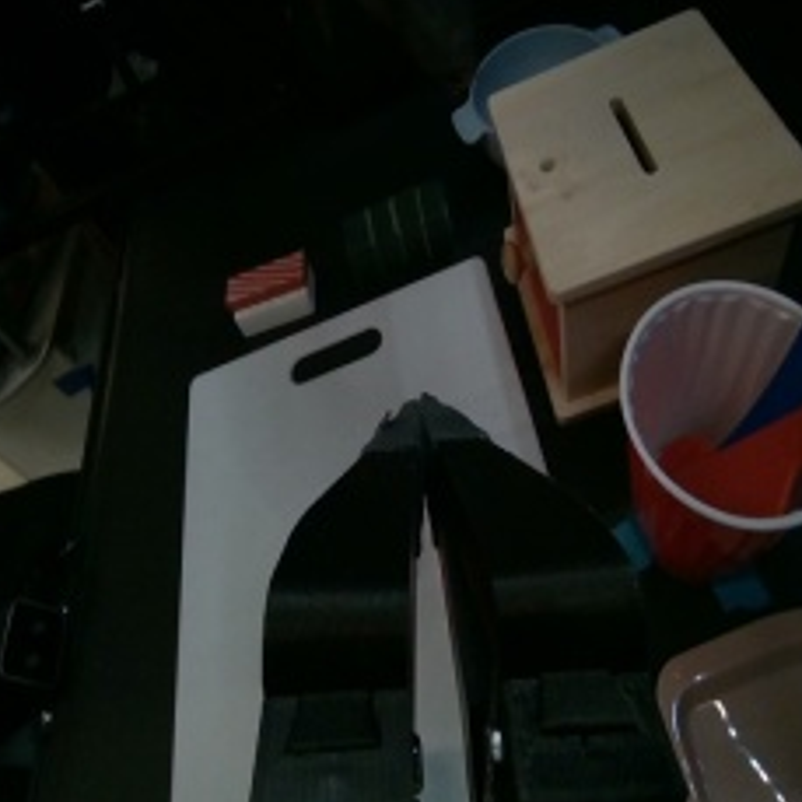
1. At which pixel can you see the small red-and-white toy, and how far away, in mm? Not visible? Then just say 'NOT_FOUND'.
267,288, 472 millimetres
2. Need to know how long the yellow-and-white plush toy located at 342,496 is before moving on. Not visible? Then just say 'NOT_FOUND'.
NOT_FOUND
